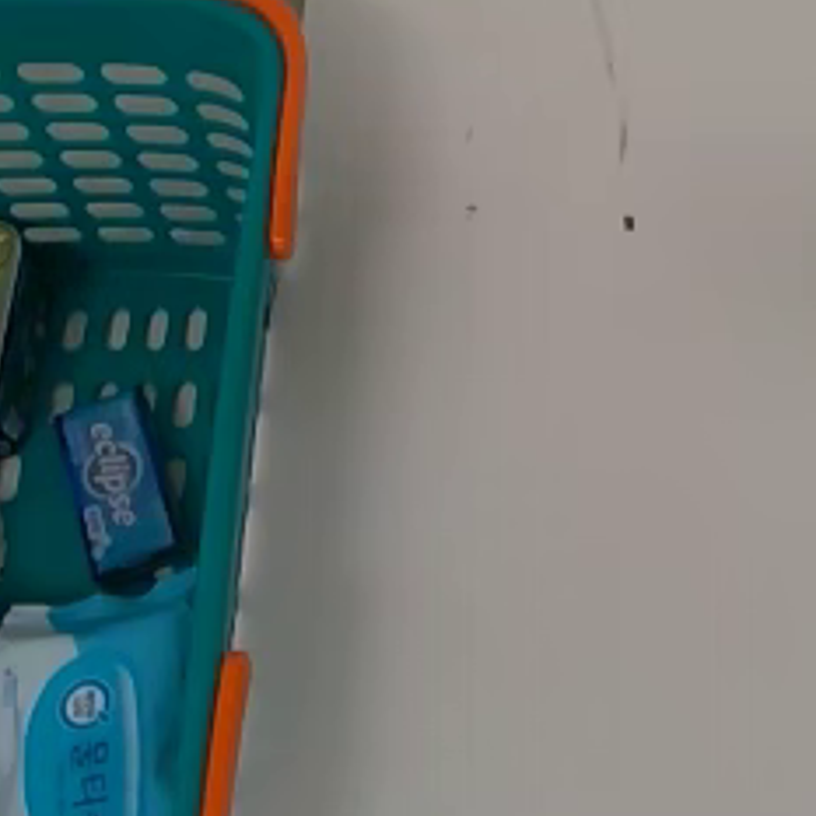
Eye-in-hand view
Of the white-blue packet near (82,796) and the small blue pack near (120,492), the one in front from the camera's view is the white-blue packet.
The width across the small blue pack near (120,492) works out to 1.4 in.
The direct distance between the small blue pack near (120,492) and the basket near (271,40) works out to 8.6 in.
